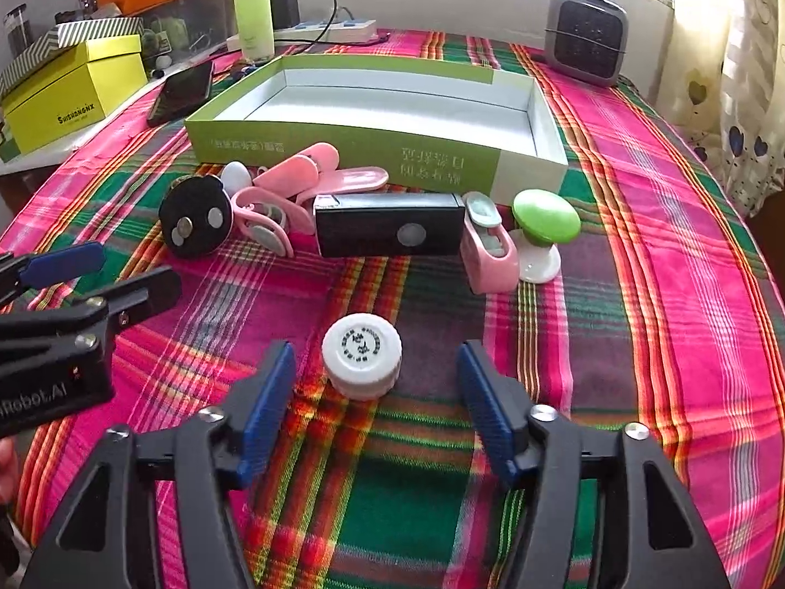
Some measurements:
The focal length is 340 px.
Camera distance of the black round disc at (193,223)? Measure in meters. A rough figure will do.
Maybe 0.15 meters.

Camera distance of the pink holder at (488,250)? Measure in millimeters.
It's 135 millimeters away.

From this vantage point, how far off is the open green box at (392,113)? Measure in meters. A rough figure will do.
It's roughly 0.25 meters from the lens.

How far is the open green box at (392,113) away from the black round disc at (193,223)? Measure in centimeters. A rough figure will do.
18 centimeters

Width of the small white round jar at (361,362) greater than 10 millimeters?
Yes

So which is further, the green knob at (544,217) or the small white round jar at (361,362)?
The green knob is further.

